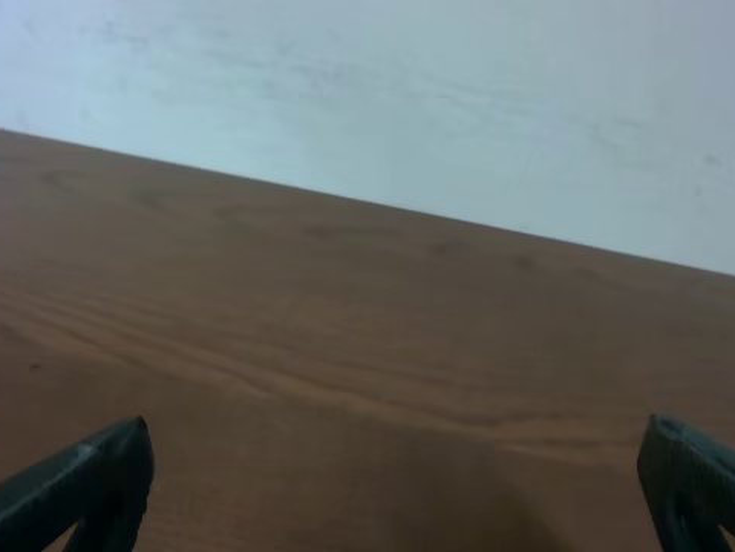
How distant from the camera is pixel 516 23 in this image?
0.500 meters

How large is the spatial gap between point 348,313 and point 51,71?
514mm

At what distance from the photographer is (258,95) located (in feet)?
1.923

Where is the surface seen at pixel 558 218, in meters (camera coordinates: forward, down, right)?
(0.585, -0.069, 0.229)

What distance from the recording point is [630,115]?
519 mm

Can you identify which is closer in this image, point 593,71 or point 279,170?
point 593,71

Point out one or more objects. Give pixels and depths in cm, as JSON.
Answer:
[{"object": "pale wall", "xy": [441, 106], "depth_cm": 55.1}]

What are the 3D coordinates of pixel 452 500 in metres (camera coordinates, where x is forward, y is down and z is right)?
(0.278, 0.127, 0.048)

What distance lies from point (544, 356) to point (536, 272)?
146 mm

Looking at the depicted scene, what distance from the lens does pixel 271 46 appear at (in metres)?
0.558

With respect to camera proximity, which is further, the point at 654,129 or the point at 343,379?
the point at 654,129

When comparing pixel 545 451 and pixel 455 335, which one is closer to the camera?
pixel 545 451

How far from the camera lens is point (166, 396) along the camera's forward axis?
31.7 cm

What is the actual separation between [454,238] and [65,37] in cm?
51.7

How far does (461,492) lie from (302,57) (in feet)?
1.561

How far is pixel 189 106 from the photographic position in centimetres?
61.0

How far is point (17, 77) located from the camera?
64.0cm

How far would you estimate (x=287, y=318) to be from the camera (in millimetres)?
400
